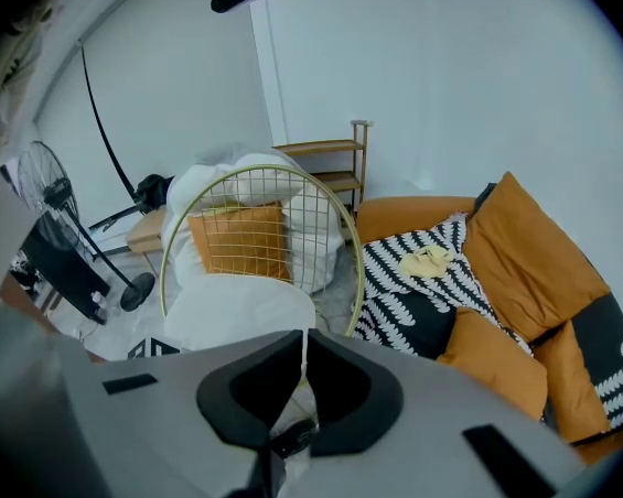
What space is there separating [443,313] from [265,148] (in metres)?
0.822

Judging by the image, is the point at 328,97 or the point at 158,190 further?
the point at 158,190

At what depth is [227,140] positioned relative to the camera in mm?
1084

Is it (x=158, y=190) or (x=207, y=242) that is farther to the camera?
(x=158, y=190)

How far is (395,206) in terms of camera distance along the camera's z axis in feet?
1.914

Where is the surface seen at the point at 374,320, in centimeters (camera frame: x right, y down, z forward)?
(20.9, 23.6, 51.0)

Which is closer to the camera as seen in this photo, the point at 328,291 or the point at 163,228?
the point at 163,228

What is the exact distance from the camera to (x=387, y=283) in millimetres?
521

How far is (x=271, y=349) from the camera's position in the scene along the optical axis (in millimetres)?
76

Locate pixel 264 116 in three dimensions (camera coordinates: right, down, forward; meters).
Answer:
(-0.339, -0.960, 0.991)

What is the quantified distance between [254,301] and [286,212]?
1.316 ft

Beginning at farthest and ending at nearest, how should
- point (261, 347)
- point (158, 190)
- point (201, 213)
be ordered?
point (158, 190), point (201, 213), point (261, 347)

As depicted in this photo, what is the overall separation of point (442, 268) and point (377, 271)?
0.236m

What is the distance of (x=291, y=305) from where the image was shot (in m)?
0.404

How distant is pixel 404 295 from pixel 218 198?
744mm

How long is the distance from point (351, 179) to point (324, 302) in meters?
0.777

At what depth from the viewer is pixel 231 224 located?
620 millimetres

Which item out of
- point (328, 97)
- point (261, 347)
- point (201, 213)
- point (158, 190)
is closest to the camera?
point (261, 347)

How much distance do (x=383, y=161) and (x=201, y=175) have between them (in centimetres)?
113.2

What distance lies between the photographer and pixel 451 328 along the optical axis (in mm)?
359

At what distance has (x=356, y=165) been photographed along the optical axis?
1.059 metres

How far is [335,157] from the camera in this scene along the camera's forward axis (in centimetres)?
106.4

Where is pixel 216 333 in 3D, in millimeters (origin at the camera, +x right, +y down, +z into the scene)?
(-233, 208, 350)
